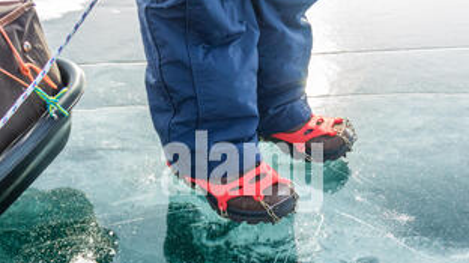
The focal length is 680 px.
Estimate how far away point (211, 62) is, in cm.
140.5
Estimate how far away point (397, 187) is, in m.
1.616
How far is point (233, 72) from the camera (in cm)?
143.3
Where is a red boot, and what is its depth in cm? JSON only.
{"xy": [251, 196], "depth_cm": 148.8}
